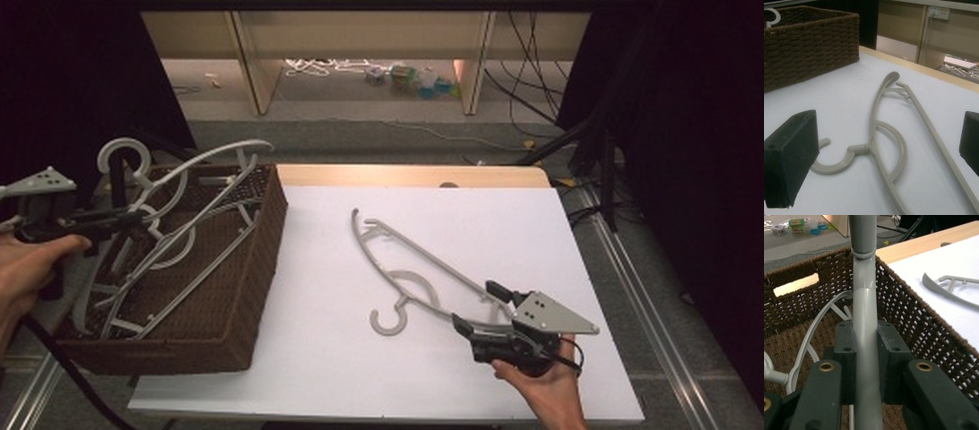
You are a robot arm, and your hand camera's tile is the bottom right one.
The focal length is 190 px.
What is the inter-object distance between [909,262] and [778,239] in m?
1.60

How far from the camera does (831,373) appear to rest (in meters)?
0.07

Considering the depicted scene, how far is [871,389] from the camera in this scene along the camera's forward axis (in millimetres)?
87

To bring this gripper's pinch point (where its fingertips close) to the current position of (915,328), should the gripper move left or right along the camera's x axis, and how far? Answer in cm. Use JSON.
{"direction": "right", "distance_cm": 7.0}

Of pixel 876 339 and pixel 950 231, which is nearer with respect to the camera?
pixel 876 339

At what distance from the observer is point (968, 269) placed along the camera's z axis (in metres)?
0.54

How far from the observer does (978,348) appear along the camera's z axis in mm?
384

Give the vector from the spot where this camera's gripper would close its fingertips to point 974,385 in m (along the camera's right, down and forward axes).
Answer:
(0.126, 0.069, 0.134)

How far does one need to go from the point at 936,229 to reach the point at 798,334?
1.54 metres

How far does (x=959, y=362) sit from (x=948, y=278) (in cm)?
27.6

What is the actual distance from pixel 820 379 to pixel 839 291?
33.6 cm

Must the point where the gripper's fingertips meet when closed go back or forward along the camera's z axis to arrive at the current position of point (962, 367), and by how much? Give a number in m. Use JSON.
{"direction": "forward", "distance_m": 0.141}

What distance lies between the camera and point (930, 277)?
46.1cm

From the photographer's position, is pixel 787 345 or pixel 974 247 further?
pixel 974 247

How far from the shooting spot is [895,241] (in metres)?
1.79

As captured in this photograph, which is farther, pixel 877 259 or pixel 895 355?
pixel 877 259

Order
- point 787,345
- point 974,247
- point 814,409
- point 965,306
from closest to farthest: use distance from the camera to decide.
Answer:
point 814,409
point 787,345
point 965,306
point 974,247

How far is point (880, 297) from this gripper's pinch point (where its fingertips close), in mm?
247

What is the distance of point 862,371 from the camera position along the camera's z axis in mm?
90

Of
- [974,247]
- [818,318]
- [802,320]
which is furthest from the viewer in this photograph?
[974,247]

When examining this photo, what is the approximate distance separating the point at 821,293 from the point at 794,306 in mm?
58

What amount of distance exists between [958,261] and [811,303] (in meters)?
0.42

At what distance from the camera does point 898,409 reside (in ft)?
0.96

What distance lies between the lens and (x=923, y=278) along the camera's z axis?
46.6 cm

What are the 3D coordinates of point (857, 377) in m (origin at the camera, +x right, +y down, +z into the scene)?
(-0.007, 0.025, 0.089)

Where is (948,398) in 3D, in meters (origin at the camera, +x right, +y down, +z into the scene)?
(0.022, 0.022, 0.058)

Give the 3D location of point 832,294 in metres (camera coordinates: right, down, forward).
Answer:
(-0.078, -0.056, 0.379)
